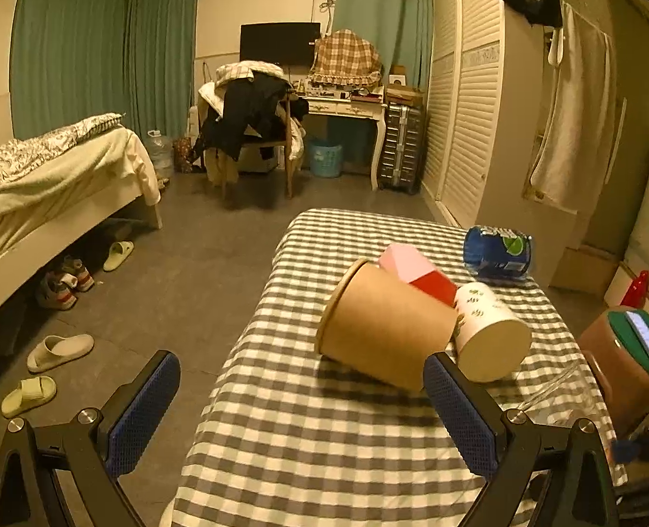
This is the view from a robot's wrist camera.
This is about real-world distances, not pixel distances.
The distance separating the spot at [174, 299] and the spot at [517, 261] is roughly 109.2 centimetres.
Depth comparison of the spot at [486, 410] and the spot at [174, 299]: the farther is the spot at [174, 299].
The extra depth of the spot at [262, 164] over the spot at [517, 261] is 194.3 centimetres.
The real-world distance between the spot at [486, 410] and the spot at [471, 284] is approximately 22.5 centimetres.
